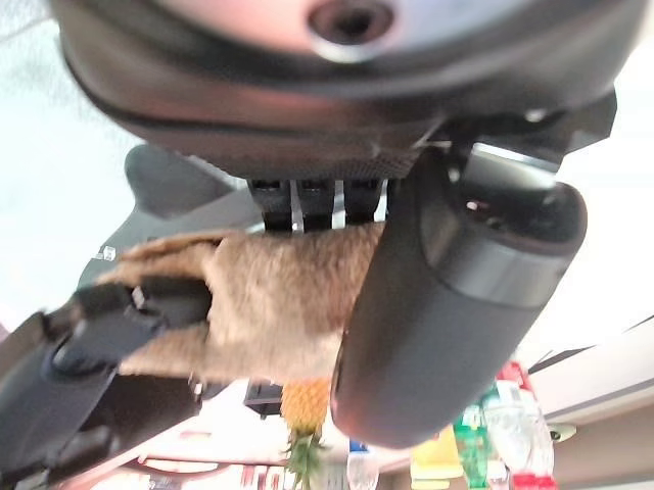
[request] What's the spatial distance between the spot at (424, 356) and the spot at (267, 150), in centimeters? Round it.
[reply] about 6 cm
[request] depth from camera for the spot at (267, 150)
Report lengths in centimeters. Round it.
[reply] about 7 cm
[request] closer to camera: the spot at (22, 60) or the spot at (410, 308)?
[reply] the spot at (410, 308)
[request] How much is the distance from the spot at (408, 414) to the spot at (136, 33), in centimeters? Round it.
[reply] about 10 cm
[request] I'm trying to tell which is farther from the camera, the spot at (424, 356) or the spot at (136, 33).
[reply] the spot at (424, 356)
